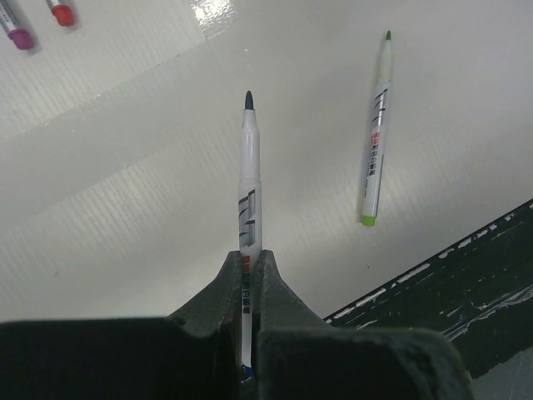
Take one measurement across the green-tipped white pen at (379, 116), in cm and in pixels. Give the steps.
True size ≈ 13.5 cm
Opposite edges: (368, 225), (389, 31)
Size in the image = √((389 - 368)² + (225 - 31)²) = 195 px
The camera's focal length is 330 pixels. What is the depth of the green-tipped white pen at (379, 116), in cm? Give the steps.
Depth = focal length · true size / size in the image = 330 · 13.5 / 195 = 22.8 cm
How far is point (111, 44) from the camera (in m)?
0.201
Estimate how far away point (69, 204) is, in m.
0.211
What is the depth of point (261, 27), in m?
0.211
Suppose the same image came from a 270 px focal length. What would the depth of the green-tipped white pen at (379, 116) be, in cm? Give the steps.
Depth = focal length · true size / size in the image = 270 · 13.5 / 195 = 18.7 cm
